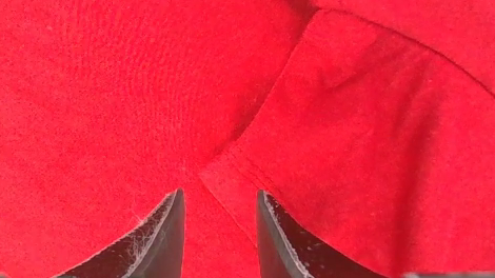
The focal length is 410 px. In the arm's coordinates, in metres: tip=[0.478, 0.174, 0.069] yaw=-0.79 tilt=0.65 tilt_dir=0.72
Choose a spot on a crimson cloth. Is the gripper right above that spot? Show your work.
Crimson cloth: pixel (347, 55)
Going straight down, the gripper lands at: (215, 165)
Error right in the image: about 0.059 m
Error up in the image: about 0.053 m
Image right, in the arm's axes = (cos(yaw), sin(yaw)) = (cos(-0.79), sin(-0.79)) = (0.704, -0.710)
Image up, in the arm's axes = (-sin(yaw), cos(yaw)) = (0.710, 0.704)
Move = error right * image right + error up * image up = 0.059 * (0.704, -0.710) + 0.053 * (0.710, 0.704) = (0.079, -0.005) m
Goal = tip + move = (0.478, 0.174) + (0.079, -0.005) = (0.557, 0.169) m
Distance to move = sqrt(0.079^2 + (-0.005)^2) = 0.079 m
Lined up (within 0.02 m)? 0.079 >= 0.02, so no
